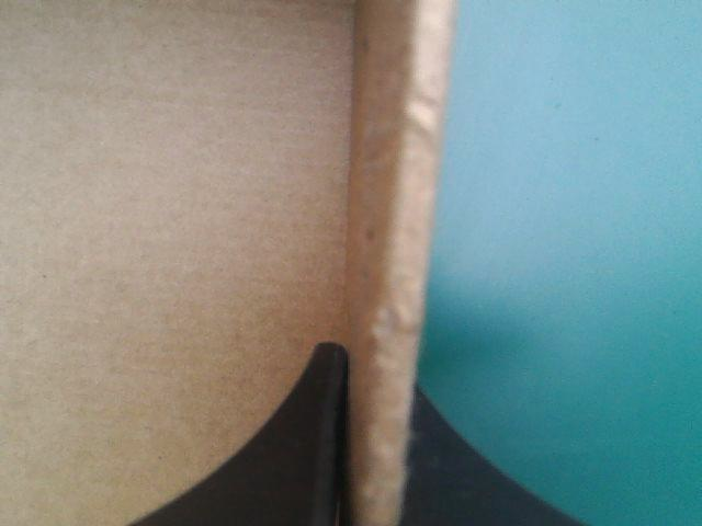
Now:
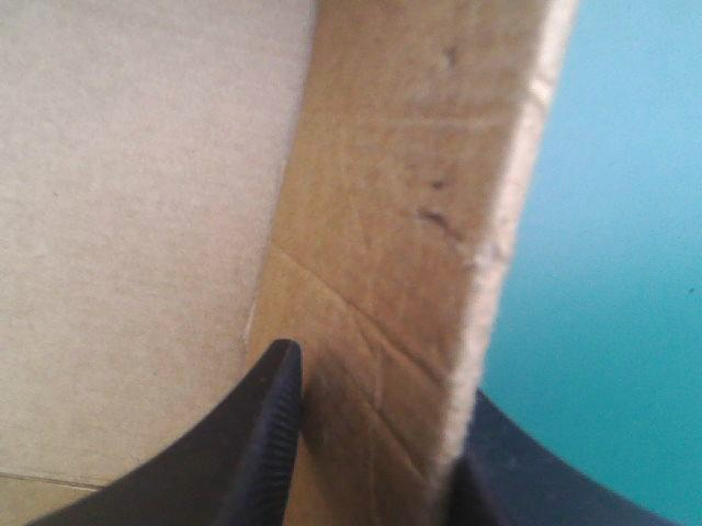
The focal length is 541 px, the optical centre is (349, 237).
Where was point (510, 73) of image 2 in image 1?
moved
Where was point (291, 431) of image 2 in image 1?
on the gripper
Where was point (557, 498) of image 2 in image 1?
on the gripper
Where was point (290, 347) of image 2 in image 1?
on the gripper
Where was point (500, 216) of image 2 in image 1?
moved
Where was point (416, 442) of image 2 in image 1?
on the gripper
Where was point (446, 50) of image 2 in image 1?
moved
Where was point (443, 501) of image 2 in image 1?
on the gripper
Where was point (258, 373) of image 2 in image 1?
on the gripper
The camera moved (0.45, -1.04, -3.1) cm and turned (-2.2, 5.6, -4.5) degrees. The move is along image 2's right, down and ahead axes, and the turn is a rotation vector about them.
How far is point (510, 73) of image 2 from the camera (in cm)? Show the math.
In image 1: it moved, so can't triangulate
Depth ≈ 7.4 cm
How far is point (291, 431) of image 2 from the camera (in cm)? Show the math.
In image 1: it moves with the camera, so can't triangulate
Depth ≈ 10.7 cm
